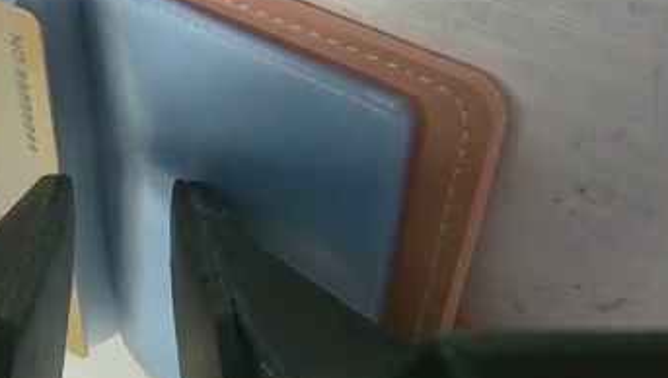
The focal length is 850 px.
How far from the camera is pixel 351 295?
0.134 m

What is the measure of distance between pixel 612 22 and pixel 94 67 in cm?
8.8

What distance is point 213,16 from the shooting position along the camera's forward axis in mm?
126

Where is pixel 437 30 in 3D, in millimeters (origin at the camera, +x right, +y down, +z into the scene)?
(12, -20, 107)

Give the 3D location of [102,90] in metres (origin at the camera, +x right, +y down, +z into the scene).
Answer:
(-0.041, -0.017, 0.147)

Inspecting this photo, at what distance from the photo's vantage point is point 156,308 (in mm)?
174

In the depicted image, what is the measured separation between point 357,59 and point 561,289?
38mm

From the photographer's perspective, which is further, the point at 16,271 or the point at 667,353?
the point at 16,271

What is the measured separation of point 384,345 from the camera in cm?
8.2

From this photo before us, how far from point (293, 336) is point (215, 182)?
0.064m

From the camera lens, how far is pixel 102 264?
0.172 meters

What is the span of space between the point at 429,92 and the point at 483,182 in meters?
0.013

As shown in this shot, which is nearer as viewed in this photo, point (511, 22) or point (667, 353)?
point (667, 353)

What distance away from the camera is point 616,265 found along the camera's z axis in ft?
0.363

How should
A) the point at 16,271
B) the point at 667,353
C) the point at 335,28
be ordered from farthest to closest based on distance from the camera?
the point at 335,28 > the point at 16,271 > the point at 667,353

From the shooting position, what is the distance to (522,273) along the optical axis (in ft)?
0.394

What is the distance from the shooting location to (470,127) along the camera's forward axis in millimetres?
111

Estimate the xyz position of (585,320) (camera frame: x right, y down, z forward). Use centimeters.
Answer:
(3.0, 1.6, 11.8)

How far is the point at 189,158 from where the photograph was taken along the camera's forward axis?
5.61 inches

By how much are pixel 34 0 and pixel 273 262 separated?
0.205 feet

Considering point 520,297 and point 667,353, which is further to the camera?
point 520,297

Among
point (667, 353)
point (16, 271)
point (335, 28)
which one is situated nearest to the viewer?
point (667, 353)
